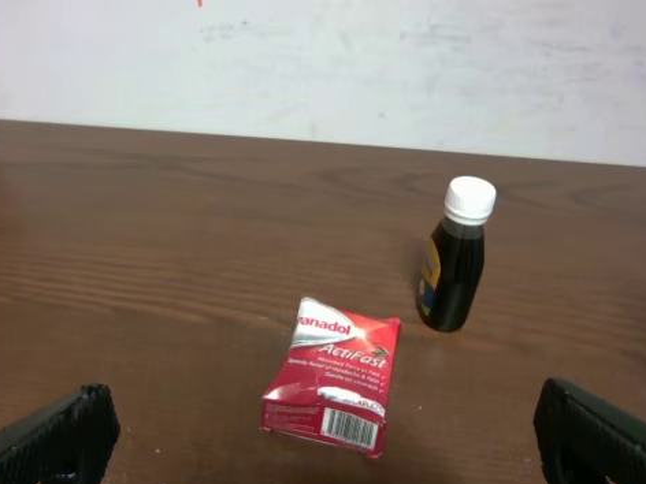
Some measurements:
**Question:** At which pixel can you see a packet, and how far away, in m?
**Answer:** <333, 376>, 0.25 m

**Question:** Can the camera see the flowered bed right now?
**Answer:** no

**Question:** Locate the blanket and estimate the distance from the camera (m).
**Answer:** I can't spot any blanket.

